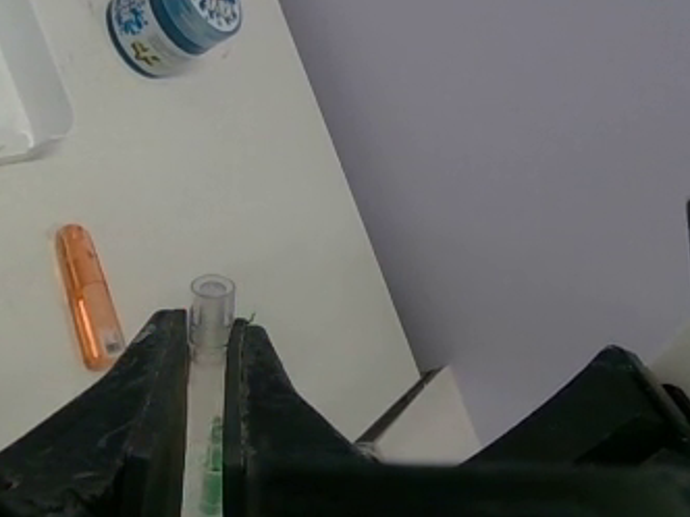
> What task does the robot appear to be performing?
Handling a clear tube-like object
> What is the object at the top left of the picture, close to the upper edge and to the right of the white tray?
A container with a blue lid
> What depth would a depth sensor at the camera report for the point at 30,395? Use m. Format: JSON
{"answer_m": 0.407}
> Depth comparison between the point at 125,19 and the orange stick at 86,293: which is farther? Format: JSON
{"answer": "point at 125,19"}
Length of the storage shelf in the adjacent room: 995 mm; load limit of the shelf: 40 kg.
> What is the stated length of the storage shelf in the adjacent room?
995 mm
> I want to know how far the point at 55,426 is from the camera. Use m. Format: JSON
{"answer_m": 0.089}
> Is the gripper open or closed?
The gripper is mostly closed, with its jaws on either side of a clear object.
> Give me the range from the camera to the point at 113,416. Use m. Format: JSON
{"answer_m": 0.093}
